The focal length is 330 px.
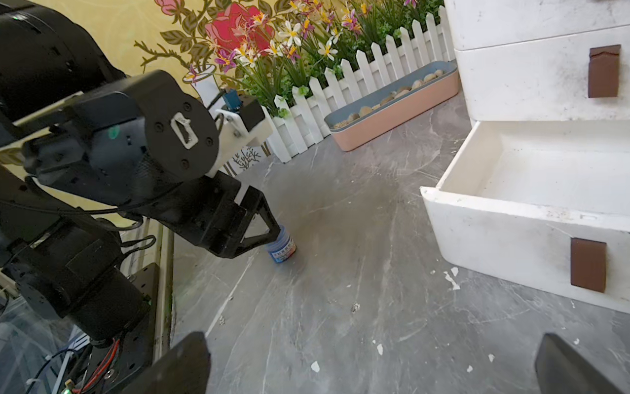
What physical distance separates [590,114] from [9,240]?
53.3cm

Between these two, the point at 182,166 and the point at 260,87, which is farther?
the point at 260,87

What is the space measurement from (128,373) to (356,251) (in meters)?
0.261

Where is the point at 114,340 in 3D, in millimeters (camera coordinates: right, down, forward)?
(-227, 151, 446)

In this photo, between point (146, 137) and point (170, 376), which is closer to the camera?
point (170, 376)

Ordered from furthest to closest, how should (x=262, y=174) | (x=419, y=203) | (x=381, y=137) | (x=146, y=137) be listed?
1. (x=262, y=174)
2. (x=381, y=137)
3. (x=419, y=203)
4. (x=146, y=137)

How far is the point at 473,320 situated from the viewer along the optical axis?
269 millimetres

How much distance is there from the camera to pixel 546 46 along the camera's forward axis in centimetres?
23.1

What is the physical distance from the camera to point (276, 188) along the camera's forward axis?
0.589m

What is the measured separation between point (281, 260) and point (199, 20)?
0.479 metres

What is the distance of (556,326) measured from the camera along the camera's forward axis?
0.236 meters

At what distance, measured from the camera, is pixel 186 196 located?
0.319 m

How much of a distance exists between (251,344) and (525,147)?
1.175 feet

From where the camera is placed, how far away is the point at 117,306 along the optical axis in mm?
443

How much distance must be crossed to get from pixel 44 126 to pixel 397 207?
331 millimetres

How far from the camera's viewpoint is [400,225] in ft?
1.268

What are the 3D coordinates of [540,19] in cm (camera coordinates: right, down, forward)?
(17.4, -12.8, 22.3)

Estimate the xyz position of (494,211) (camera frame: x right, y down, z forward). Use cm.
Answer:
(13.7, 1.0, 23.8)

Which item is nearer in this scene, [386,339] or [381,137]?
[386,339]

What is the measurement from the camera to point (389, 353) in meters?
0.282

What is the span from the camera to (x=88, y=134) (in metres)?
0.238

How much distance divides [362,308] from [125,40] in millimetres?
609

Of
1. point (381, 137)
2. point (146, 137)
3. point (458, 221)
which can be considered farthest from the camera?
point (381, 137)
